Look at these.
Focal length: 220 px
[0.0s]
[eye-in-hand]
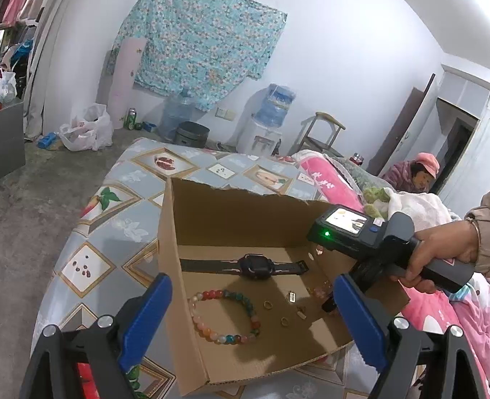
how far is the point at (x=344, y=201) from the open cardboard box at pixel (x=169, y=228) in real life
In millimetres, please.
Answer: 604 millimetres.
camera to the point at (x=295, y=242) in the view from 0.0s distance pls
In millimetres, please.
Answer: 399 millimetres.
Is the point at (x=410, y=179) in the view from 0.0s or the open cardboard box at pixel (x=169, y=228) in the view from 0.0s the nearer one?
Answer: The open cardboard box at pixel (x=169, y=228) in the view from 0.0s.
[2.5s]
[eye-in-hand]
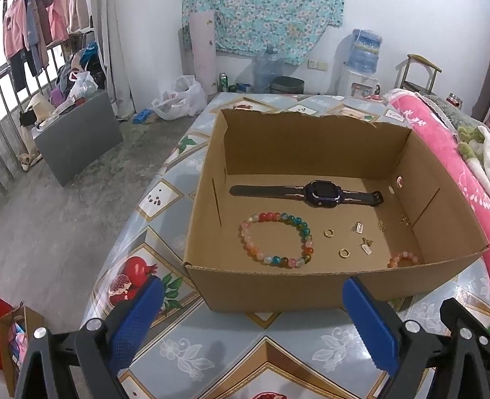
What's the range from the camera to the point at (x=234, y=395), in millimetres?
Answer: 147 millimetres.
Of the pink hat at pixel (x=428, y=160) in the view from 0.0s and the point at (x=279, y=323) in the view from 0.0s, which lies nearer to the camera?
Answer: The point at (x=279, y=323) in the view from 0.0s.
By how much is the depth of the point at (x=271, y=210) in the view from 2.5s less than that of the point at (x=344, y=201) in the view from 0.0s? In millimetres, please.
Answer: 364 millimetres.
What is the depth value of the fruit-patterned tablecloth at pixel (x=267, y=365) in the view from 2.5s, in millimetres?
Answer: 168 millimetres.
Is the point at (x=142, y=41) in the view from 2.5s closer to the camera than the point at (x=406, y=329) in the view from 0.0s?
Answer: No.
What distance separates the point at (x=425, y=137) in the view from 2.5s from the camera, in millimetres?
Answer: 454 millimetres.
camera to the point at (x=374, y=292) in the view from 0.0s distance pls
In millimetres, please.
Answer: 265 millimetres.
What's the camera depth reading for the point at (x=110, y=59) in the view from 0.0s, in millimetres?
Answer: 1311 millimetres.
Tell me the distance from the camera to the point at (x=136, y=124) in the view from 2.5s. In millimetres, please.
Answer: 1487 millimetres.
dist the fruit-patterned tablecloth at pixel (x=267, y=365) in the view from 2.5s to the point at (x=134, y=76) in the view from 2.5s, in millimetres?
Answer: 1850 millimetres.
